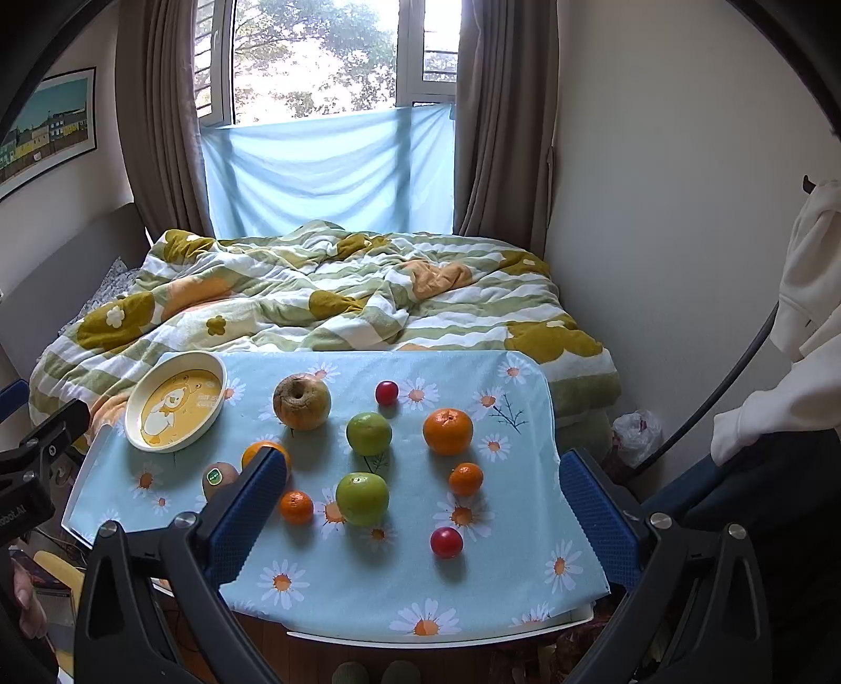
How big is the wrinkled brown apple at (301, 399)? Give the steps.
True size ≈ 6.9 cm
Edges: (301, 373), (301, 431)
Apparent size = 431 - 373 = 58 px
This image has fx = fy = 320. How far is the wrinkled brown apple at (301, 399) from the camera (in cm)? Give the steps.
Distance from the camera = focal length × true size / apparent size = 320 × 6.9 / 58 = 38.1 cm
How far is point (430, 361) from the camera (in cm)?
49.6
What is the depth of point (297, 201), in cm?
143.0
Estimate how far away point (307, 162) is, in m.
1.310
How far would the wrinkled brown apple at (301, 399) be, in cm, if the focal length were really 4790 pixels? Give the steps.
Distance from the camera = focal length × true size / apparent size = 4790 × 6.9 / 58 = 569.8 cm
